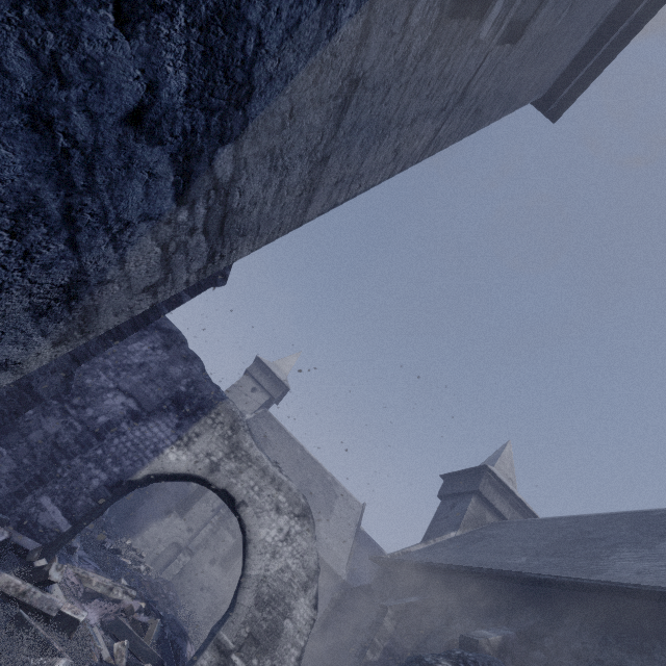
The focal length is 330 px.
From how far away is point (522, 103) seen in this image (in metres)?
7.16

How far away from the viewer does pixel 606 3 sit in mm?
6172

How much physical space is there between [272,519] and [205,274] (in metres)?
5.62

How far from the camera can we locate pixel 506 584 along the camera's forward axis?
9961mm

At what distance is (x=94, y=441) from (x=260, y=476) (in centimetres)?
316

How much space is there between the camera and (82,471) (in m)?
5.88

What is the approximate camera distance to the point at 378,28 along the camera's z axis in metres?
1.88

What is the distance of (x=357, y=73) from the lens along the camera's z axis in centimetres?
203

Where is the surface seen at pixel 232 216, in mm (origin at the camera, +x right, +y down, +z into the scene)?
(-641, -741, 2127)

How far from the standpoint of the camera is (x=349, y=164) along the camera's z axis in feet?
9.41

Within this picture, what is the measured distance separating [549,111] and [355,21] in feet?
37.7

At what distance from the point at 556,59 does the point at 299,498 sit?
9.98 m

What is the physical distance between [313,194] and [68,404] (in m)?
6.67

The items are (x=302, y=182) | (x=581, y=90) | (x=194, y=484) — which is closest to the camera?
(x=302, y=182)

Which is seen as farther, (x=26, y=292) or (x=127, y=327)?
(x=127, y=327)

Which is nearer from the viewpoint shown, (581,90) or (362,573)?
(581,90)

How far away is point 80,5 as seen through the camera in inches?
35.4

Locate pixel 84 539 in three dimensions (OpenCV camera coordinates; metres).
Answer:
(-8.26, 6.87, 11.08)

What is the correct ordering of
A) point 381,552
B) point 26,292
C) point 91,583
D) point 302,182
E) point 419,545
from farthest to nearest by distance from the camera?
point 381,552 > point 419,545 > point 91,583 > point 302,182 > point 26,292

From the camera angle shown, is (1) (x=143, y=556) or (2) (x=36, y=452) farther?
(1) (x=143, y=556)

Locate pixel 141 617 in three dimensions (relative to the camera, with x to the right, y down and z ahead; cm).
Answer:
(-430, 638, 746)

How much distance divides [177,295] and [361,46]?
4.60 metres

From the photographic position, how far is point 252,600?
5551 mm
